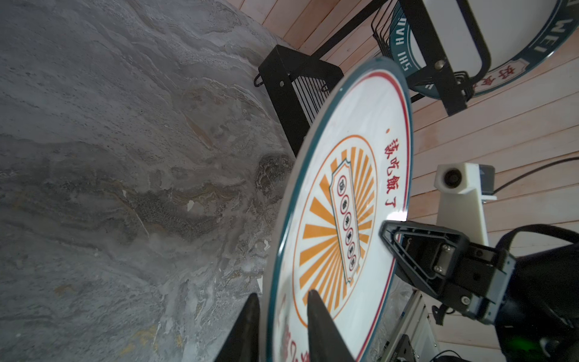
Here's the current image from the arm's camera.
Depth of the spot at 171,304 from the viewer?
=> 19.8 cm.
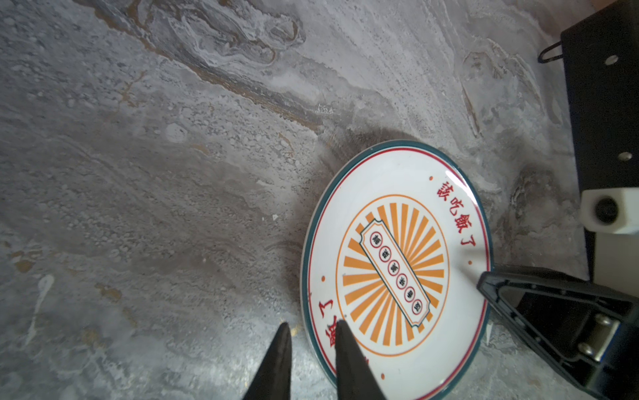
Depth of the spot at 206,353 from the viewer?
=> 12.4 cm.
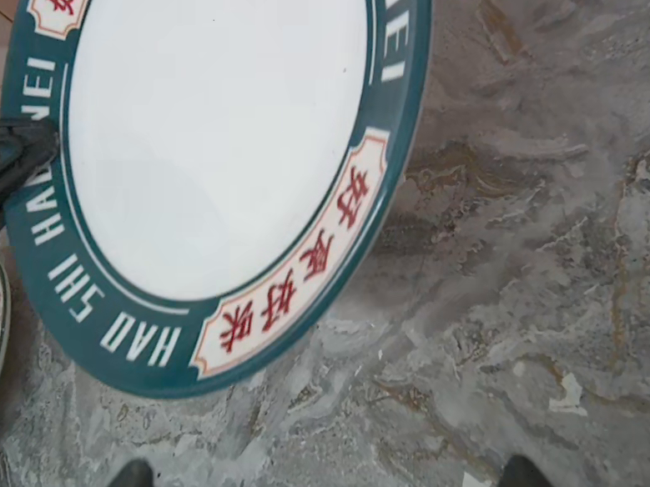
Depth of the spot at 119,323 from the viewer?
=> 19.6 cm.
